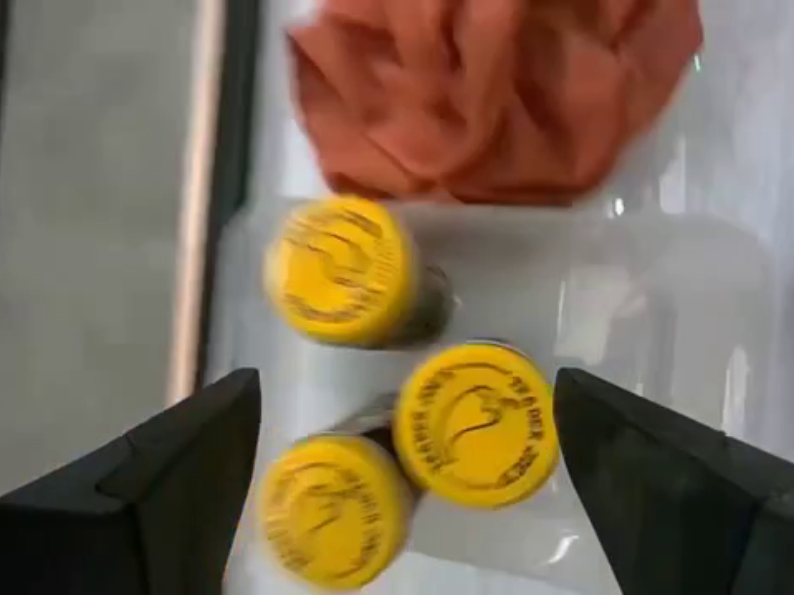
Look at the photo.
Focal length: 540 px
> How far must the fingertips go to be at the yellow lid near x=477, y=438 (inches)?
2.0
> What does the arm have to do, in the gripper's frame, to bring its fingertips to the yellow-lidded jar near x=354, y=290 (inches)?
left: 0.5, then up: 0.1, then forward: 2.3
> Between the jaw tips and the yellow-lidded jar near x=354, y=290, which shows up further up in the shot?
the yellow-lidded jar near x=354, y=290
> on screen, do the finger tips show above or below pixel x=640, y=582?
above
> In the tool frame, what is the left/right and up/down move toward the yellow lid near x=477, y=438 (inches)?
right: 0.8, then down: 1.3
